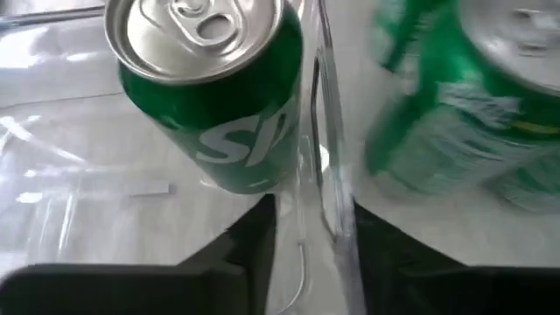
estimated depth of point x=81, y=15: 24.1 cm
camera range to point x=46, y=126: 20.9 cm
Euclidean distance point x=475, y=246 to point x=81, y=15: 34.6 cm
